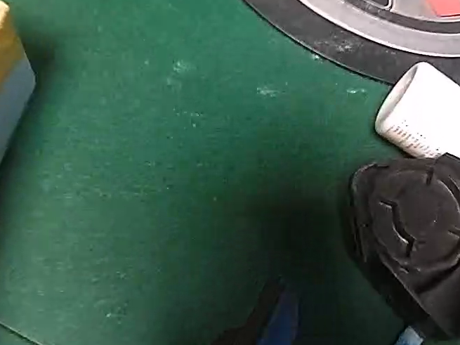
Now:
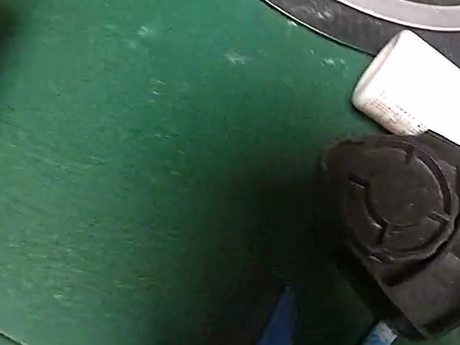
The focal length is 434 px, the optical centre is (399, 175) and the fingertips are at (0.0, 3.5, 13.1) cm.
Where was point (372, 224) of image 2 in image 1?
[400, 239]
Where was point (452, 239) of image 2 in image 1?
out of view
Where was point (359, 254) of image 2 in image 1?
[390, 266]
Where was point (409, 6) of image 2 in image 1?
[421, 35]
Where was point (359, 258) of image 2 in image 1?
[391, 271]
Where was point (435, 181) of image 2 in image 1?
[453, 199]
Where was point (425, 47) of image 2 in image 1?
[439, 76]
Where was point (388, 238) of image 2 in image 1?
[414, 252]
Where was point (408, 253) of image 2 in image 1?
[433, 264]
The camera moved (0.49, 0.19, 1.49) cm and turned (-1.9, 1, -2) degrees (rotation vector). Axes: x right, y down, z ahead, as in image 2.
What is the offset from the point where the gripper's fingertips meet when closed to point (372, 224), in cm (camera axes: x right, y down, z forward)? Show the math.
Same point in image 1: (400, 239)
Lens distortion: small
Without the rotation = (400, 239) rotated by (1.9, -1, 2) degrees = (390, 224)
Shift in x = 390 - 372 = 18 px
Pixels from centre = 390 - 399 = -9 px
Depth = (focal length × move right - pixels from centre × move ahead) / shift = (434 × 0.49 - (-9) × 1.49) / 18 = (212.66 - (-13.41)) / 18 = 226.07 / 18 = 12.6 cm
Right of the camera = (x - centre x) × depth / focal length = (372 - 399) × 12.6 / 434 = -0.8 cm
Down from the camera = (y - centre y) × depth / focal length = (224 - 175) × 12.6 / 434 = 1.4 cm
Offset = (right, down, depth) - fingertips = (-0.8, 1.4, 12.6) - (0.0, 3.5, 13.1) = (-0.8, -2.1, -0.5) cm
Between the fingers? no
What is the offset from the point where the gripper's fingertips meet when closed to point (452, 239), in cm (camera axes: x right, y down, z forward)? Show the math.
Same point in image 1: out of view, so can't triangulate
Depth by eye ≈ 12.6 cm
Right of the camera = (x - centre x) × depth / focal length = (452 - 399) × 12.6 / 434 = 1.5 cm
Down from the camera = (y - centre y) × depth / focal length = (239 - 175) × 12.6 / 434 = 1.9 cm
Offset = (right, down, depth) - fingertips = (1.5, 1.9, 12.6) - (0.0, 3.5, 13.1) = (1.5, -1.6, -0.5) cm
Between the fingers? maybe
